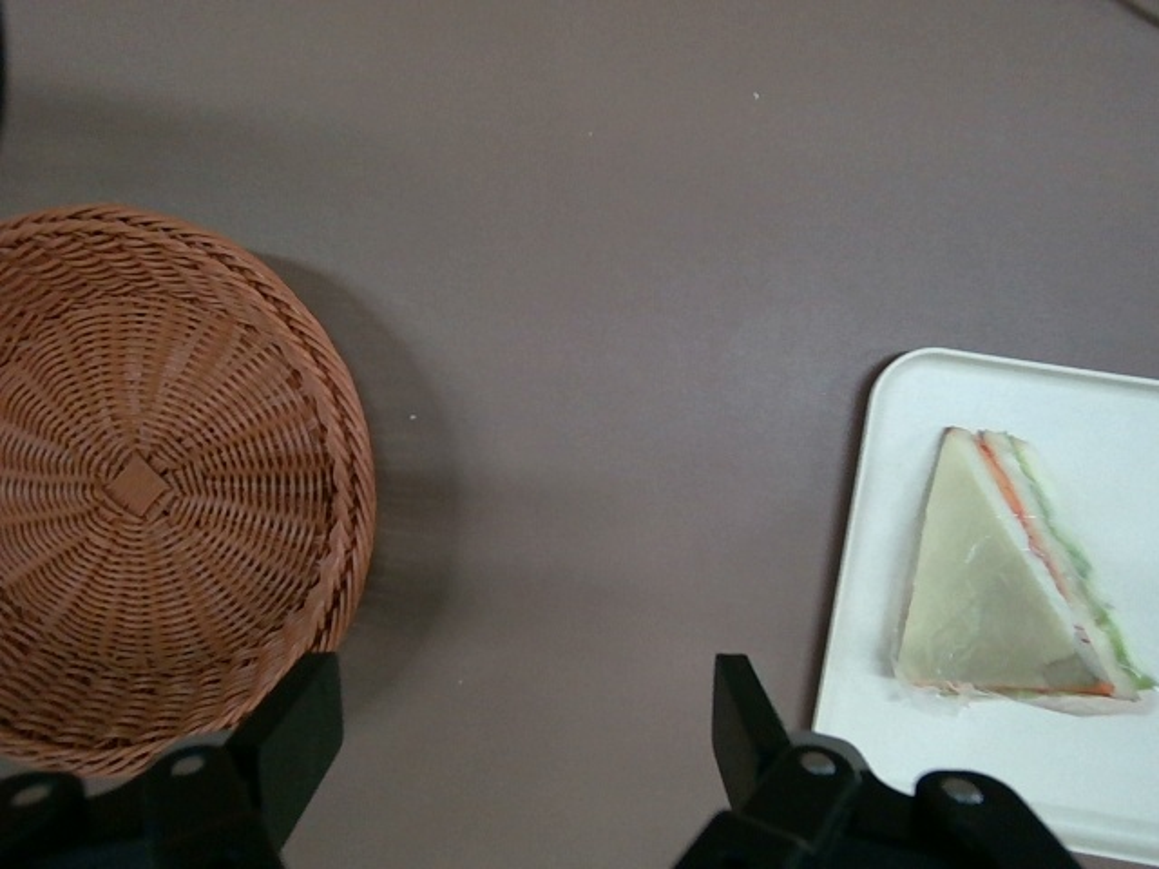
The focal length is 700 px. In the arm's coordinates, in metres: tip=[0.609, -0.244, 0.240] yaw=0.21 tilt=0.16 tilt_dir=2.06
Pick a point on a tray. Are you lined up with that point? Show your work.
Tray: at (1087, 759)
Going straight down, the gripper lands at: (580, 530)
Gap right in the image ≈ 0.284 m
Gap up in the image ≈ -0.132 m
Image right, in the arm's axes = (cos(yaw), sin(yaw)) = (cos(0.21), sin(0.21)) = (0.978, 0.208)
Image up, in the arm's axes = (-sin(yaw), cos(yaw)) = (-0.208, 0.978)
Move = gap right × image right + gap up × image up = 0.284 × (0.978, 0.208) + (-0.132) × (-0.208, 0.978) = (0.305, -0.070) m
New position = tip + move = (0.609, -0.244) + (0.305, -0.070) = (0.914, -0.314) m
Length of the move = √(0.305² + (-0.070)²) = 0.313 m
Lined up (within 0.02 m)? 0.313 ≥ 0.02, so no
